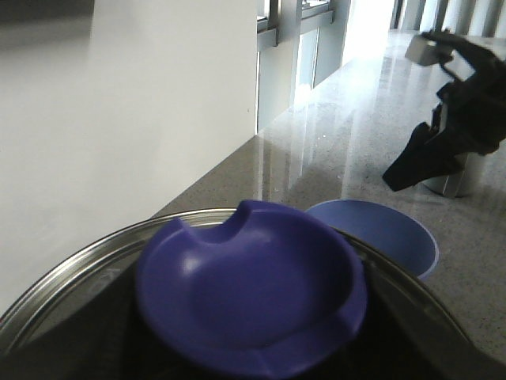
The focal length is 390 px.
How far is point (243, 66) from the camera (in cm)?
70.7
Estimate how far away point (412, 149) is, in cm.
37.0
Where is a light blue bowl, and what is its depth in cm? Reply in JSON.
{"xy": [398, 235], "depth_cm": 46.2}
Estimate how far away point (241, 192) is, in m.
0.623
